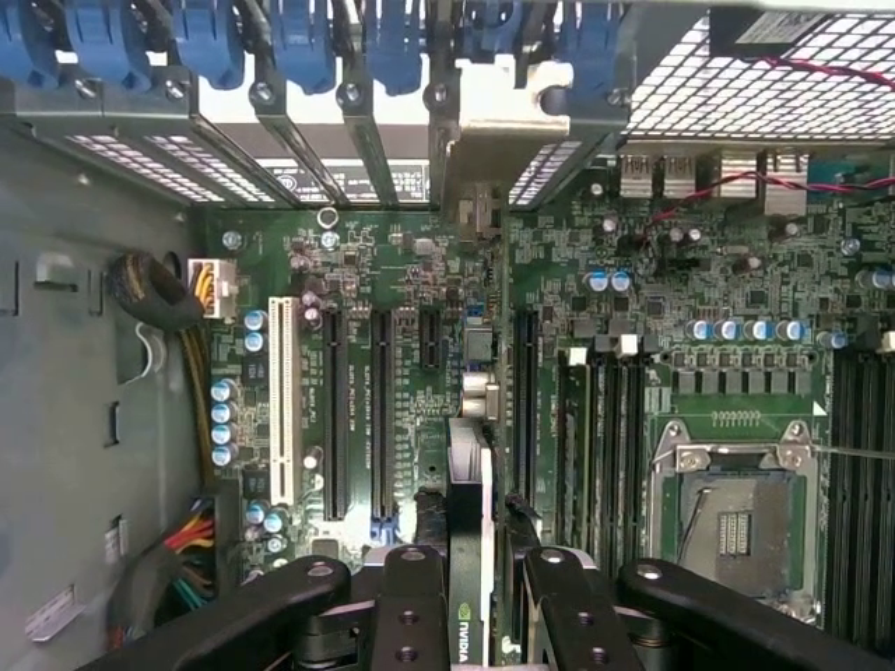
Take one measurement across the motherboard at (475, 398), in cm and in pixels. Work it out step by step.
Physical size ~ 27.2 cm
Edge pixels: (213, 391), (835, 409)
Apparent size = sqrt((835 - 213)**2 + (409 - 391)**2) = 622 px
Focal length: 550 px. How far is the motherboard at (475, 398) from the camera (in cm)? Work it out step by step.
Distance = focal length * physical size / apparent size = 550 * 27.2 / 622 = 24.1 cm
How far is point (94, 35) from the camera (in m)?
0.11
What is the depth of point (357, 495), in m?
0.24
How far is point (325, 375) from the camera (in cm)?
23.5
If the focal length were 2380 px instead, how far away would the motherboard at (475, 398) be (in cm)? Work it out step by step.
Distance = focal length * physical size / apparent size = 2380 * 27.2 / 622 = 104.1 cm
